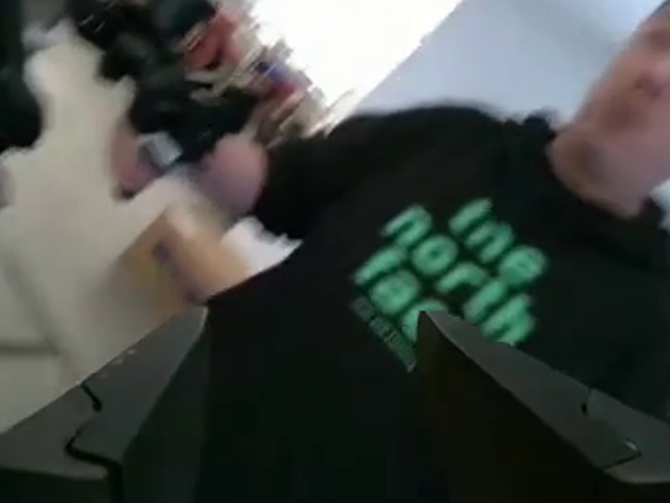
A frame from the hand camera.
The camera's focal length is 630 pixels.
Q: Between the black hoodie located at (476,267) and the spot at pixel (169,385), what's the distance (cm)? Just the number.
A: 51.5
Q: Give the depth of the black hoodie located at (476,267) relative to the camera. (in cm) Just the number.
A: 56.9
Q: what is distance of the spot at pixel (0,226) to the camera
(in cm) Just the number.
A: 246.9
Q: How far is it from the spot at pixel (189,474) over to the spot at pixel (115,311) (cm)? Just the number.
A: 285.0
Q: Between the spot at pixel (597,296) and the spot at pixel (492,437), what's closest to the camera?
A: spot at pixel (492,437)
Q: Looking at this photo, would you say the spot at pixel (189,474) is nearer to the camera than the spot at pixel (115,311)?
A: yes
Q: Measure how far the spot at pixel (597,296) and the spot at pixel (538,28) are from each other. (in cm) Just the number.
A: 329.2
Q: Estimate the camera's range to the spot at pixel (169,385). (in cm) Just the number.
A: 7.4
